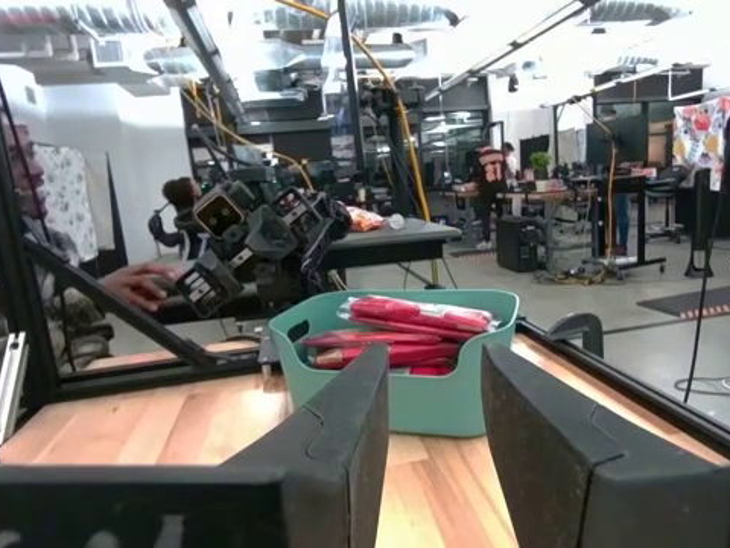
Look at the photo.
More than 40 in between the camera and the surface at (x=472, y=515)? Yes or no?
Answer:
no
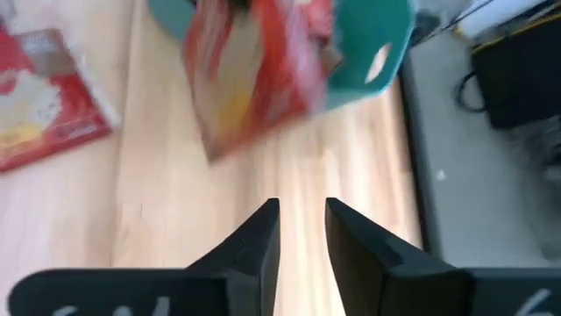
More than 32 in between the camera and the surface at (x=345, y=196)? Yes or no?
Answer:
no
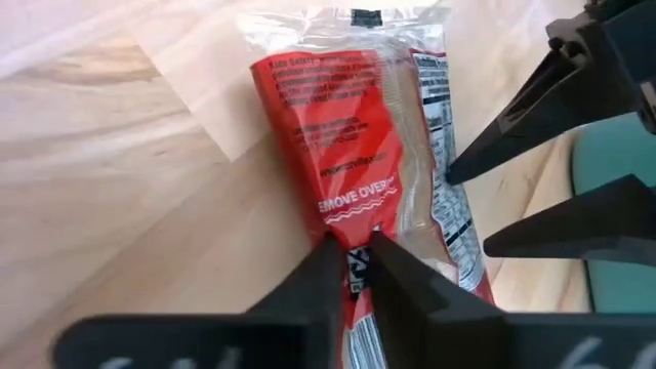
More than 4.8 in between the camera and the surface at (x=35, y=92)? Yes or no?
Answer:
no
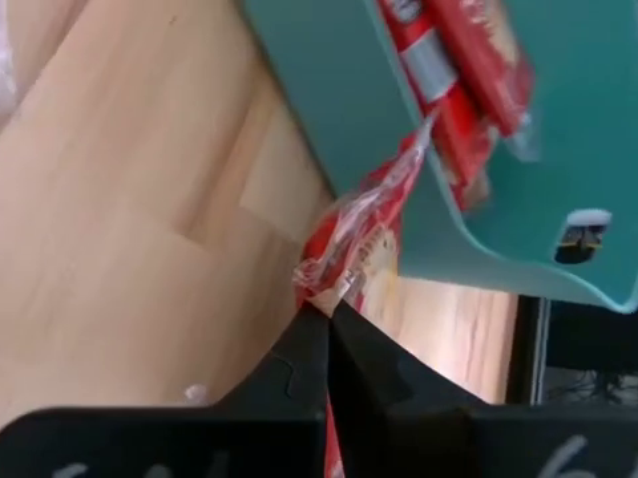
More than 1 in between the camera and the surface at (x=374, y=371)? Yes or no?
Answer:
yes
